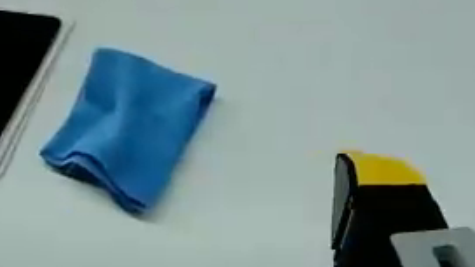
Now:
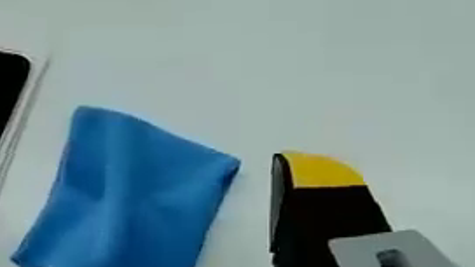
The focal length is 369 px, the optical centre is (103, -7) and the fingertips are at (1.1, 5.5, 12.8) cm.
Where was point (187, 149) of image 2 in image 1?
[177, 78]
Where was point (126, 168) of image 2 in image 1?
[131, 90]
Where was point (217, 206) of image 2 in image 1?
[197, 119]
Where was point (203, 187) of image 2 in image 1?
[185, 103]
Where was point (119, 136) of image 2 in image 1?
[127, 69]
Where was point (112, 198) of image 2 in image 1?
[120, 110]
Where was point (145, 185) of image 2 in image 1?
[145, 102]
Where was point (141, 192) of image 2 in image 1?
[141, 106]
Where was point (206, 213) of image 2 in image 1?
[188, 121]
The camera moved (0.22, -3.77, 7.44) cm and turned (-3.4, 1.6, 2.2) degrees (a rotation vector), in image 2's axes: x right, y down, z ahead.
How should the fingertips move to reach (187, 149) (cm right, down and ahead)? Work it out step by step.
Same point in image 1: (177, 78)
Lens distortion: too large to triangulate
Estimated depth ≈ 16.7 cm
Right of the camera ≈ 4.2 cm
Down from the camera ≈ 7.7 cm
Offset = (right, down, depth) − fingertips = (4.2, 7.7, 16.7) − (1.1, 5.5, 12.8) = (3.1, 2.2, 3.9) cm
Between the fingers? no
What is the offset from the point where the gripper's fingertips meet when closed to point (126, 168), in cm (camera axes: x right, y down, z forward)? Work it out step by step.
Same point in image 1: (131, 90)
Lens distortion: too large to triangulate
Estimated depth ≈ 16.2 cm
Right of the camera ≈ 1.1 cm
Down from the camera ≈ 8.4 cm
Offset = (right, down, depth) − fingertips = (1.1, 8.4, 16.2) − (1.1, 5.5, 12.8) = (0.0, 2.9, 3.4) cm
Between the fingers? no
